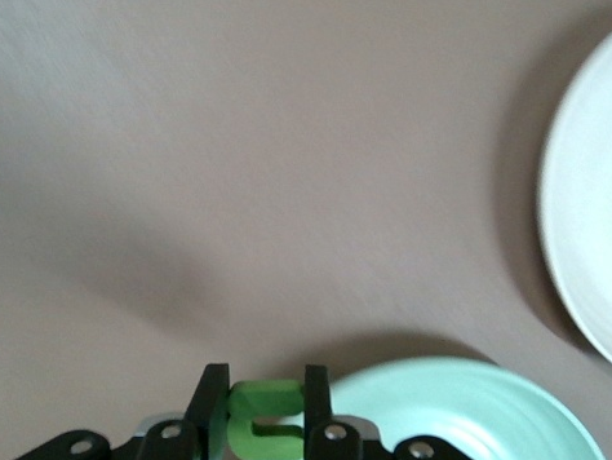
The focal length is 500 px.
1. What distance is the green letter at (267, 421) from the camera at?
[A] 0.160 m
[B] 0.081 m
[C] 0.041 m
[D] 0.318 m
A
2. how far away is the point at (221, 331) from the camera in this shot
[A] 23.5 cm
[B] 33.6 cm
A
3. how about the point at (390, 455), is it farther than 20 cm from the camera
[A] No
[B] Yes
A
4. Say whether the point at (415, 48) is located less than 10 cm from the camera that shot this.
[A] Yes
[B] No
B
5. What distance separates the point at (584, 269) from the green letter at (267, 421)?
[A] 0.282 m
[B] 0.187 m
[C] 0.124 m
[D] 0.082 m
B
